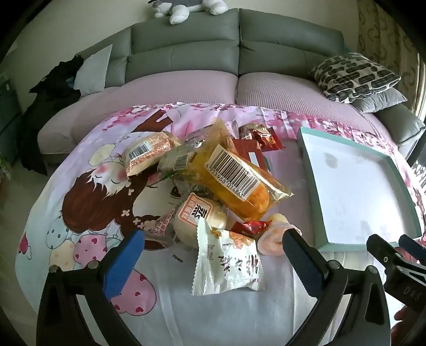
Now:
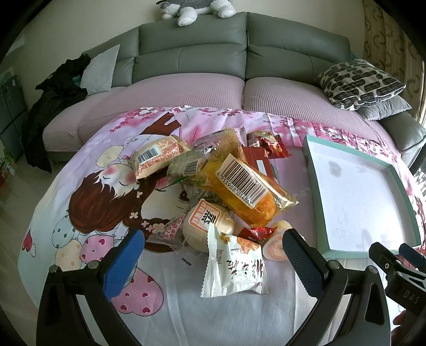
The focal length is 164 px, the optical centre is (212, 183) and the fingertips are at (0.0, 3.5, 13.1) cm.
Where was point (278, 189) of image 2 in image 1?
[271, 181]
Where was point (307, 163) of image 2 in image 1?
[302, 154]
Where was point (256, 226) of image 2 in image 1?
[249, 219]
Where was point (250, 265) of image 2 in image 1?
[244, 261]
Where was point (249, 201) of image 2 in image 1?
[241, 193]
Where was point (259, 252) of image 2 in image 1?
[253, 247]
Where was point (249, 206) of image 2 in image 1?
[241, 198]
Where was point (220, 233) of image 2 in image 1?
[211, 227]
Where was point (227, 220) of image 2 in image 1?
[219, 214]
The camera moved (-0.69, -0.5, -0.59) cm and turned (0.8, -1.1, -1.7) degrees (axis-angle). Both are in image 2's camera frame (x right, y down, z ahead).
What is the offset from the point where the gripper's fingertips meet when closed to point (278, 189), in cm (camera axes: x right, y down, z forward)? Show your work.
Match in image 1: (271, 181)
Lens distortion: small
Without the rotation = (271, 181) rotated by (-0.8, 1.1, 1.7) degrees = (275, 185)
Disparity in y = 185 - 189 = -4 px, too small to triangulate
Estimated depth ≈ 15.8 cm
Right of the camera ≈ 6.7 cm
Down from the camera ≈ 0.7 cm
Offset = (right, down, depth) - fingertips = (6.7, 0.7, 15.8) - (0.0, 3.5, 13.1) = (6.7, -2.8, 2.7) cm
If I closed now, would that point be between the fingertips? no
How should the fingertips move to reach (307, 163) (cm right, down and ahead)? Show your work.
Match in image 1: (302, 154)
Lens distortion: too large to triangulate
Estimated depth ≈ 25.5 cm
Right of the camera ≈ 17.0 cm
Down from the camera ≈ -3.6 cm
Offset = (right, down, depth) - fingertips = (17.0, -3.6, 25.5) - (0.0, 3.5, 13.1) = (17.0, -7.1, 12.4) cm
If I closed now, would that point be between the fingertips? no
